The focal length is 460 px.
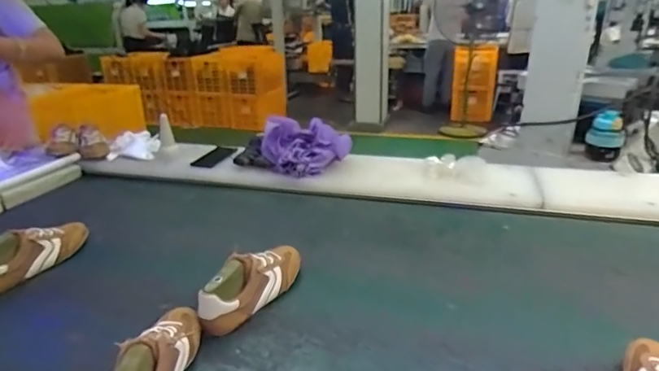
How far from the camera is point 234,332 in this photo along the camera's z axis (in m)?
0.749

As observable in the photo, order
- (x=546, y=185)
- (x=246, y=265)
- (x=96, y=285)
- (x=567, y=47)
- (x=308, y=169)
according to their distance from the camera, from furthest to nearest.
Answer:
(x=567, y=47)
(x=308, y=169)
(x=546, y=185)
(x=96, y=285)
(x=246, y=265)

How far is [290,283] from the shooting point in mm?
858

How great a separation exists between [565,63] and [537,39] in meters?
0.116

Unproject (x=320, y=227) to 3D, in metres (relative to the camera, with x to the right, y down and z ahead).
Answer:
(-0.023, 0.105, 1.141)

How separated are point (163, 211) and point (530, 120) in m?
1.216

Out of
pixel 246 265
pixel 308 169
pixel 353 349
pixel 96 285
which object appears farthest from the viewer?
pixel 308 169

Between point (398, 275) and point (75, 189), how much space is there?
0.945m

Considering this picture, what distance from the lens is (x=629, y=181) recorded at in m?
1.171

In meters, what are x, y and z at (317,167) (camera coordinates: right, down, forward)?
(-0.033, -0.051, 1.275)

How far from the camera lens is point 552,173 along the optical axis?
1208 mm

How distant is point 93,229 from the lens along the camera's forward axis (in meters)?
1.075

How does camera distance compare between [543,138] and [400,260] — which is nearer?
[400,260]

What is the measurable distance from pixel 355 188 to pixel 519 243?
1.504 ft

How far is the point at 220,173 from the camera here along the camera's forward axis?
4.467ft

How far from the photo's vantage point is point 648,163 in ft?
5.265

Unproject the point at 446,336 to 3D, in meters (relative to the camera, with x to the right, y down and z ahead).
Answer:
(0.190, 0.246, 0.743)

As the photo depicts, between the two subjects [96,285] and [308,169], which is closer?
[96,285]

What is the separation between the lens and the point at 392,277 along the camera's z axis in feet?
2.961

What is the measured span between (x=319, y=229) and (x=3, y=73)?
1.213 meters

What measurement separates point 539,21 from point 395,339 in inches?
46.90

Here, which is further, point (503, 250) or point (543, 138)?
point (543, 138)

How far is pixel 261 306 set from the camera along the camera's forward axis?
80.0cm
